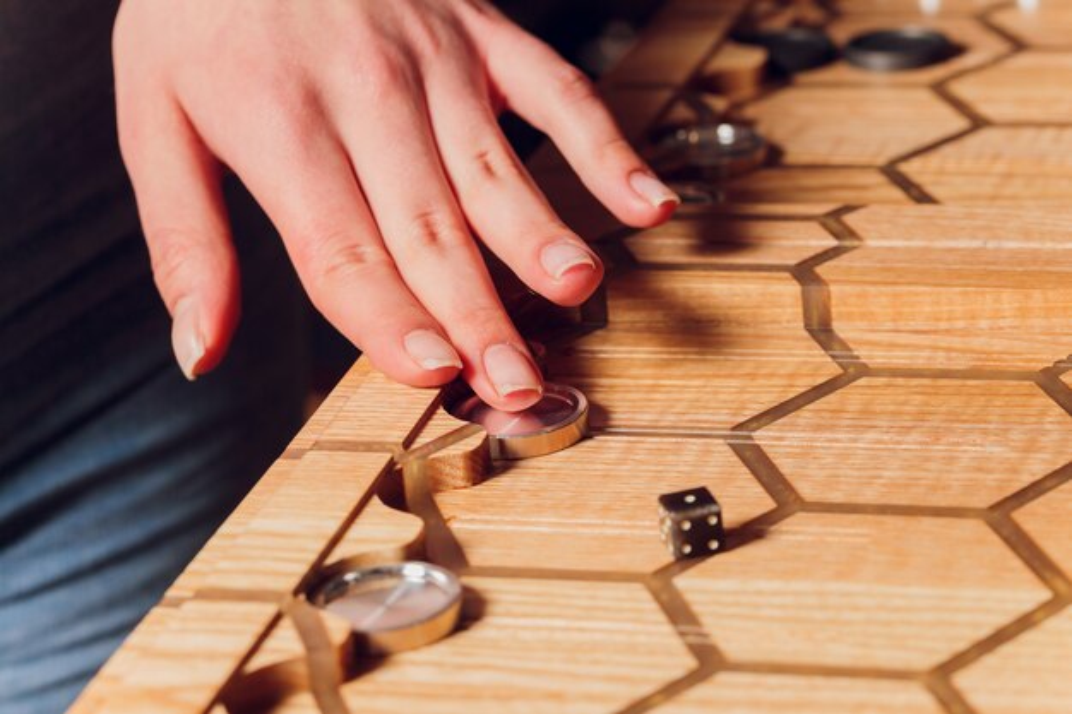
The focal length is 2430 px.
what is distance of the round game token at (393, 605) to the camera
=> approximately 17.7 inches
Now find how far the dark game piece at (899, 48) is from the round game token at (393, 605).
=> approximately 14.4 inches
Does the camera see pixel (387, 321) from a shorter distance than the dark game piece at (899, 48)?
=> yes
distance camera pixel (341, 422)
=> approximately 20.1 inches
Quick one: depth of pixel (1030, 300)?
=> approximately 21.6 inches
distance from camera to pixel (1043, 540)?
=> approximately 18.3 inches
